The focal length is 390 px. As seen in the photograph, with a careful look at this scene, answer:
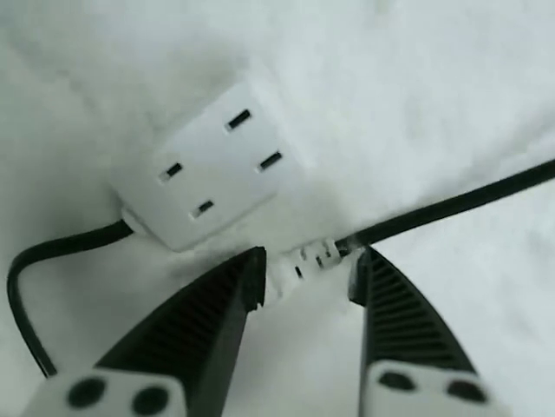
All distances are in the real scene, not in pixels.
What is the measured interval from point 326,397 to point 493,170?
0.107m

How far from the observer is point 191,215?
0.116 m

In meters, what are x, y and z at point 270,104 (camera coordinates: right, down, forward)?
(0.000, -0.027, 0.110)

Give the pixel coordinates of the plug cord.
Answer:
(451, 203)

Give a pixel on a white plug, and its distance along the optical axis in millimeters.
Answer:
(298, 261), 132 millimeters

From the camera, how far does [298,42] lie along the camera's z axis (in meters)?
0.102

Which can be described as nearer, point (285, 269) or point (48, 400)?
point (48, 400)

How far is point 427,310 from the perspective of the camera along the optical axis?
0.098 meters

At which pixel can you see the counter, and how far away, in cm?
(434, 78), 10.4 cm

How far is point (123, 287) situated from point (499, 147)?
0.129 m

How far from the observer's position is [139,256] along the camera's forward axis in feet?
0.443

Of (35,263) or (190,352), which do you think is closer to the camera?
(190,352)

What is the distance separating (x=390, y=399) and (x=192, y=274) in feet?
0.272

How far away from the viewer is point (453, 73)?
10.3 centimetres

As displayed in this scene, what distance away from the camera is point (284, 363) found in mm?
152

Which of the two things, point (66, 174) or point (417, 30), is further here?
point (66, 174)

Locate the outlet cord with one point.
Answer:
(62, 247)

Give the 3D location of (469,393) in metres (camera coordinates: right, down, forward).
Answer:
(0.036, 0.035, 0.072)

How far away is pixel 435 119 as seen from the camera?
0.109 meters

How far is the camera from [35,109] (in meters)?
0.116

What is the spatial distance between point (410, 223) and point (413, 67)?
0.151 feet

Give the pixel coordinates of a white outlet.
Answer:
(212, 173)
